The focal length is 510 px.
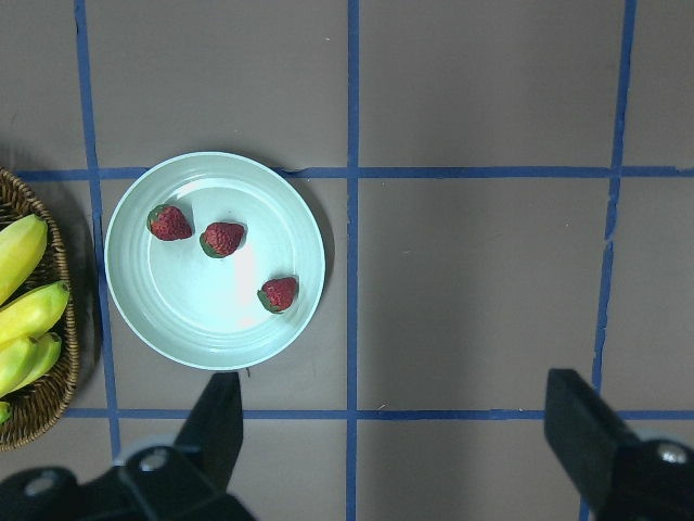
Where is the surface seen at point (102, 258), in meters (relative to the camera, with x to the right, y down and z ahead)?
(-0.239, 0.000, 0.477)

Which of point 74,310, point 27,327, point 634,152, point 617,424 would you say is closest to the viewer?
point 617,424

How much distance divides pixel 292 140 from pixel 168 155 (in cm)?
11.4

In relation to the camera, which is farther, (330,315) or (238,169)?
(330,315)

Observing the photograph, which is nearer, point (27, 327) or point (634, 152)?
point (27, 327)

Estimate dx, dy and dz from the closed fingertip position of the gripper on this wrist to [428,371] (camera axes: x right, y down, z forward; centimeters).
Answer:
(5.9, 7.1, 33.2)

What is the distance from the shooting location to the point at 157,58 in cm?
44.5

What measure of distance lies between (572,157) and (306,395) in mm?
333

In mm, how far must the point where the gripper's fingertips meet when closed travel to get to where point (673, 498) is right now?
85

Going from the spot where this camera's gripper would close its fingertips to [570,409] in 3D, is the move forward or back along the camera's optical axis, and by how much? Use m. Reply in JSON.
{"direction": "back", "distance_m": 0.033}

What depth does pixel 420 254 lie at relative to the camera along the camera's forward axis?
472 mm

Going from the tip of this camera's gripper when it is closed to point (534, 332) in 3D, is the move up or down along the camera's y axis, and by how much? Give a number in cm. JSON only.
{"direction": "down", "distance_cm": 3.2}

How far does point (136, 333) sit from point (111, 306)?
0.167ft

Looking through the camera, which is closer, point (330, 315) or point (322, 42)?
point (322, 42)

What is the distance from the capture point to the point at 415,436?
504mm

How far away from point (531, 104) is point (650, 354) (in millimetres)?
264

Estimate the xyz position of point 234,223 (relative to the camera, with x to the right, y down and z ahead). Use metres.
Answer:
(-0.110, -0.033, 0.463)

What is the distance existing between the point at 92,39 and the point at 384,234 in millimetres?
309

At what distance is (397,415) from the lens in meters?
0.500

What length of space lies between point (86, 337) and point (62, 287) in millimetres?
83

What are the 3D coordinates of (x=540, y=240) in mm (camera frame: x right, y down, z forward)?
(170, -17, 468)

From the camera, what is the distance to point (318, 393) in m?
0.497

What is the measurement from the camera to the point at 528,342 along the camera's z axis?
1.591ft

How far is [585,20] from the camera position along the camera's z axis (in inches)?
17.09

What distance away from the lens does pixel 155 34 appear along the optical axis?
1.448 ft

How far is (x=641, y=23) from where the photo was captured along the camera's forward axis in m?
0.434

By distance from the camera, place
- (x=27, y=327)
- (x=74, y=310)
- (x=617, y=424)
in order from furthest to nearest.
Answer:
(x=74, y=310) > (x=27, y=327) > (x=617, y=424)
